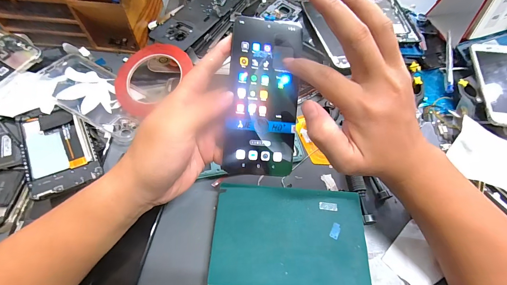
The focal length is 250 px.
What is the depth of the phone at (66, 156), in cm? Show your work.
Opposite edges: (44, 115), (68, 190)
True size parallel to the image plane: about 9.5 cm
Size in the image = sqrt((68 - 44)^2 + (190 - 115)^2) = 79 px
Depth = focal length * true size / size in the image = 250 * 9.5 / 79 = 30.1 cm
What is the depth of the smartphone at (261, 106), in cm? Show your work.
Opposite edges: (268, 19), (256, 174)
True size parallel to the image plane: about 16.2 cm
Size in the image = sqrt((268 - 256)^2 + (174 - 19)^2) = 155 px
Depth = focal length * true size / size in the image = 250 * 16.2 / 155 = 26.1 cm
